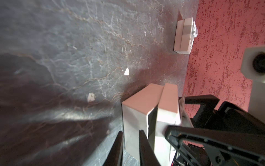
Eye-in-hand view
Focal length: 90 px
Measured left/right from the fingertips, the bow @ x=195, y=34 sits 0.174 m right.
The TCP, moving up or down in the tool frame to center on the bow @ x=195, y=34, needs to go 0.084 m up.
